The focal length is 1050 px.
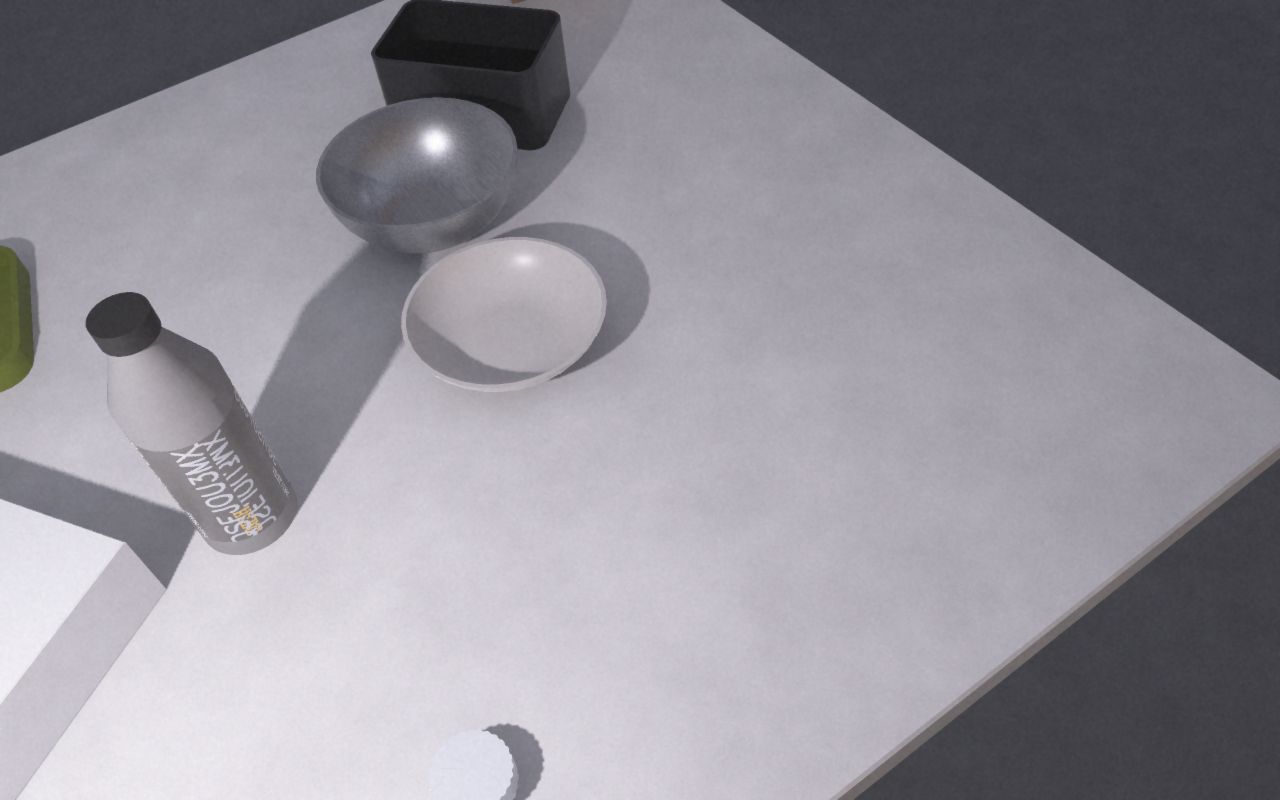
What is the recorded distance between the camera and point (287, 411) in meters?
0.68

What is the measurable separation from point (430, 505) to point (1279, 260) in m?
1.47

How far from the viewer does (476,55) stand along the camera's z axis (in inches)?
34.54

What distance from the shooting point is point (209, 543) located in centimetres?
61.5

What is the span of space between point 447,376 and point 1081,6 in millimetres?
1822

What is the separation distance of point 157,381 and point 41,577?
136 millimetres

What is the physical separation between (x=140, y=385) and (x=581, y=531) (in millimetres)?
247

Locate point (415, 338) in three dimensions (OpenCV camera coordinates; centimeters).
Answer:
(-14.6, -4.0, 68.3)

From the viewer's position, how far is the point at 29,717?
530mm

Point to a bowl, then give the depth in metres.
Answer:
(504, 314), 0.718 metres

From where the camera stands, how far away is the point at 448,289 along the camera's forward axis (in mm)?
718

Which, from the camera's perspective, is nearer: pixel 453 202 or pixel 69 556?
pixel 69 556

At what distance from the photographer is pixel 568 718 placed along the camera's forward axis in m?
0.54

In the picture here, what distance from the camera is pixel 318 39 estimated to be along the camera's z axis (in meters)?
0.95

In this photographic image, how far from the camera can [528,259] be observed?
0.73 meters

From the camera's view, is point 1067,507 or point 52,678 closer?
point 52,678

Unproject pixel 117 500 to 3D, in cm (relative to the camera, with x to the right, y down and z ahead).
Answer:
(-32.1, 6.2, 64.7)

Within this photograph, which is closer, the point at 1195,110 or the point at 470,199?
the point at 470,199
